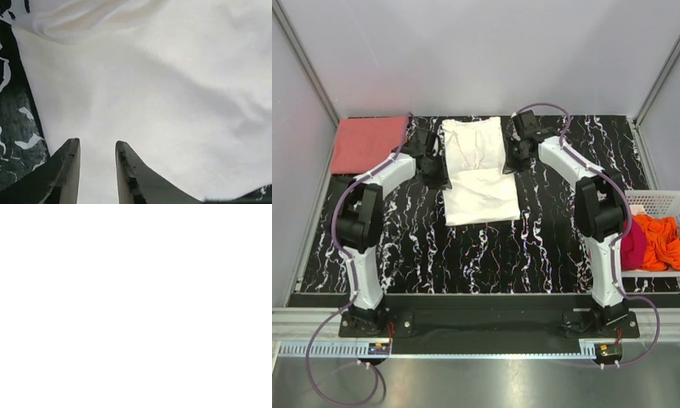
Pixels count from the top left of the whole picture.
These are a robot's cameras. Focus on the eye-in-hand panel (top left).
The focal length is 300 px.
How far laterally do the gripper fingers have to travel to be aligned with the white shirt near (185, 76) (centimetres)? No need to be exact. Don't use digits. right six centimetres
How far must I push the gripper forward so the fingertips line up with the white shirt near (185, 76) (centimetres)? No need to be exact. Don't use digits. six centimetres
